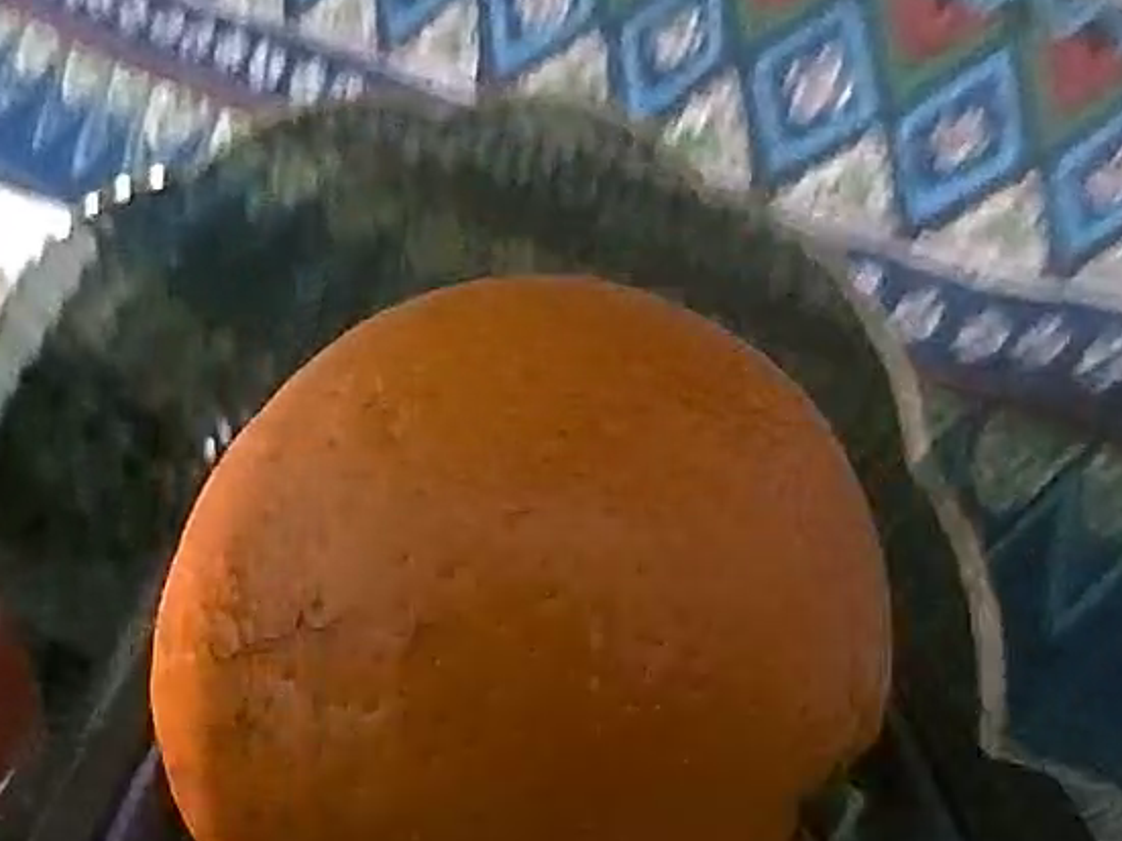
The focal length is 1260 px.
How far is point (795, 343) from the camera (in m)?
0.190
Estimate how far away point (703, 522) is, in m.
0.086
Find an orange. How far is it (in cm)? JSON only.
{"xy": [522, 648], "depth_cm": 8.1}
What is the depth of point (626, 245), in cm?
22.2
